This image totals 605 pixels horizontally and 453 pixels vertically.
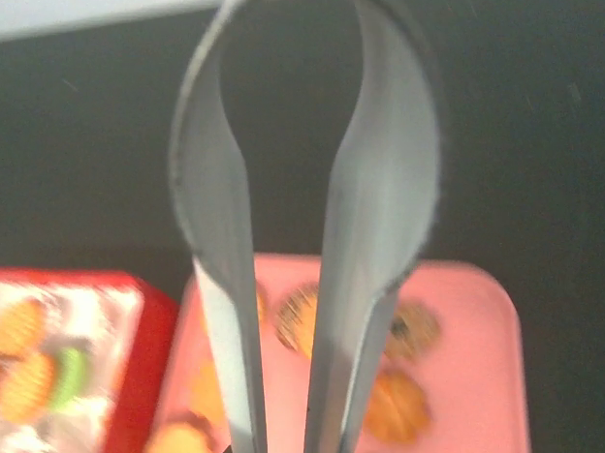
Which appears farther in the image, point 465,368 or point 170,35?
point 170,35

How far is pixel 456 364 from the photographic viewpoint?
0.26 metres

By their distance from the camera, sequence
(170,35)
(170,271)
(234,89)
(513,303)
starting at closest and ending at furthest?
1. (513,303)
2. (170,271)
3. (234,89)
4. (170,35)

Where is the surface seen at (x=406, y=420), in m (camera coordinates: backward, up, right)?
(-0.241, -0.111, 0.059)

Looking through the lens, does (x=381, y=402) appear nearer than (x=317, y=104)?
Yes

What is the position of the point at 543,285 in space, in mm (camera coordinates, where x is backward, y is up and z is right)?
(-273, -37, 153)

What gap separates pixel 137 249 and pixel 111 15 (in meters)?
0.36

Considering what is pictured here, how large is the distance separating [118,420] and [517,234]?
28.0 cm

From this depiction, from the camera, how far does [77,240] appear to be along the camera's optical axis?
0.37m

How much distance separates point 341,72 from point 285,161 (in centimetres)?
10.6

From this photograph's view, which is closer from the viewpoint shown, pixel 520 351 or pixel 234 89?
pixel 520 351

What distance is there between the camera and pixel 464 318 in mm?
271

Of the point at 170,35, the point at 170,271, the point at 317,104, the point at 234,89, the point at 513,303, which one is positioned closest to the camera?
the point at 513,303

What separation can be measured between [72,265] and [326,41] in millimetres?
318

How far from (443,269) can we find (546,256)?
6.6cm

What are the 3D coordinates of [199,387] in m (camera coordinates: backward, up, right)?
(-0.271, -0.106, -0.068)

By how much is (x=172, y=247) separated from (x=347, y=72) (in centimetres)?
22.3

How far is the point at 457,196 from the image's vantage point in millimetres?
312

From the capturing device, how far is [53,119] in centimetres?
45.0

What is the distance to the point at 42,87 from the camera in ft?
1.58

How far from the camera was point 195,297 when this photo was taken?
1.009ft

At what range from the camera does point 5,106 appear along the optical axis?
481mm

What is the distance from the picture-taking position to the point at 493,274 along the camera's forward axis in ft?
0.93
